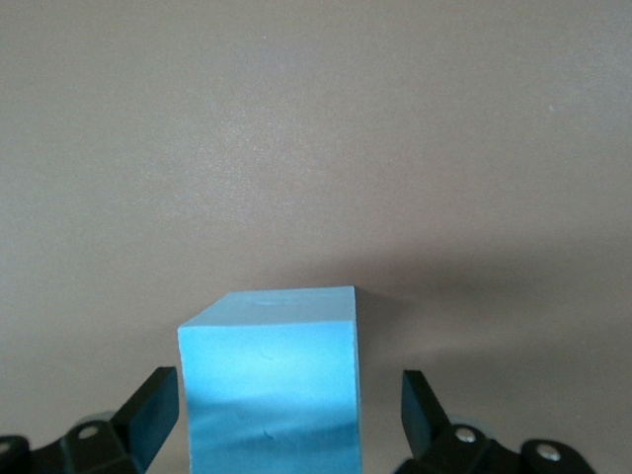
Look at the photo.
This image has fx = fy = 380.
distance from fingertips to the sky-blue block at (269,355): 0.047 m
